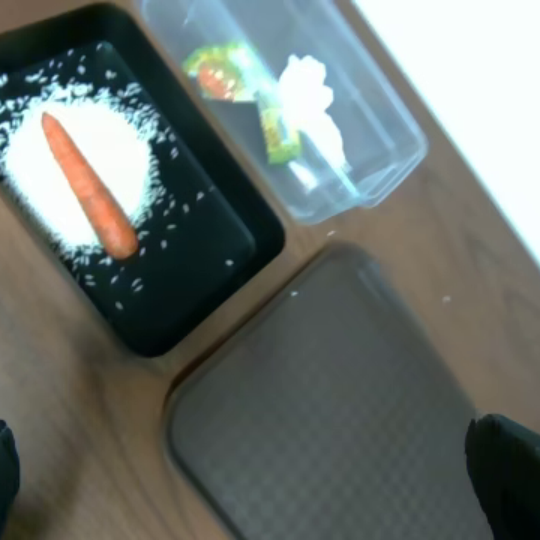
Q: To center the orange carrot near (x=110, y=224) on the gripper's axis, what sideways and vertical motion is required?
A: left by 4.0 inches / down by 2.5 inches
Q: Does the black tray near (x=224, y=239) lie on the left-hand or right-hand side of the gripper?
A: left
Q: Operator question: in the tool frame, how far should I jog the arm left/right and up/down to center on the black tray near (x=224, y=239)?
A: left by 0.5 inches / down by 4.1 inches
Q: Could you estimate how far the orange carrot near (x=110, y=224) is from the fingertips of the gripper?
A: around 12.4 inches
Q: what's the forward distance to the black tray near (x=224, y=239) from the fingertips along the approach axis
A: around 14.1 inches
